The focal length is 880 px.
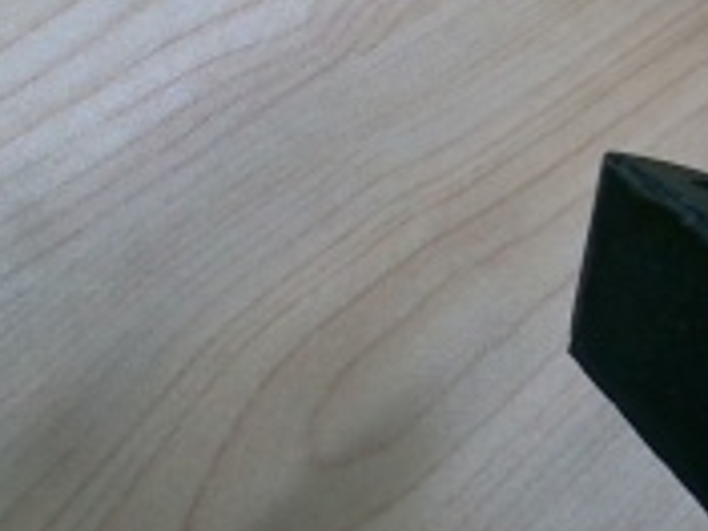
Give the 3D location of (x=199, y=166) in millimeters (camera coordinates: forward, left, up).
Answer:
(136, 25, 16)

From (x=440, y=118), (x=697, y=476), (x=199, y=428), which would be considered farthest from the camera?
(x=440, y=118)

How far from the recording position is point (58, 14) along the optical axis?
0.139 metres

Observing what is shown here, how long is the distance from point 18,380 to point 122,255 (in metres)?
0.024

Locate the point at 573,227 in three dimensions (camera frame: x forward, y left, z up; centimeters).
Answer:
(14.5, -3.4, 0.6)

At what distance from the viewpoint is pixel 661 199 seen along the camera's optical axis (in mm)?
92

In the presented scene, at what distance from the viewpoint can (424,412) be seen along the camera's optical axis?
0.427 ft

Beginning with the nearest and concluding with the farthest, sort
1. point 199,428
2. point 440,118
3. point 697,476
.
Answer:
point 697,476 → point 199,428 → point 440,118

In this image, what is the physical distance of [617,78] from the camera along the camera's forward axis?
0.157m

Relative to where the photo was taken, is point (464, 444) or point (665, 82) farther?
point (665, 82)

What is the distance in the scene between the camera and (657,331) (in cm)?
9.3

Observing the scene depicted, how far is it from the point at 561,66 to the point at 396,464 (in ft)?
0.243

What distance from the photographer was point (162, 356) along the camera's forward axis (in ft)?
0.410

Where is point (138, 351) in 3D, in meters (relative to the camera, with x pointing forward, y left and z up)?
(0.124, 0.031, -0.013)

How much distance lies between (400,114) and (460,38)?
0.019m

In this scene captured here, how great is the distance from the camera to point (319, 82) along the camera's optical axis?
0.145m

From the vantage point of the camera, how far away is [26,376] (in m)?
0.120

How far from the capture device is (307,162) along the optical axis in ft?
0.459

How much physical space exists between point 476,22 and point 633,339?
0.077 meters

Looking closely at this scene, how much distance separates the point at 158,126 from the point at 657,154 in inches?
3.22

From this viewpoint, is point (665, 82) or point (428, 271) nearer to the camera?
point (428, 271)

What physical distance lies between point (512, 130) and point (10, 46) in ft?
0.276

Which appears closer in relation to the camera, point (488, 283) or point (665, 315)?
point (665, 315)
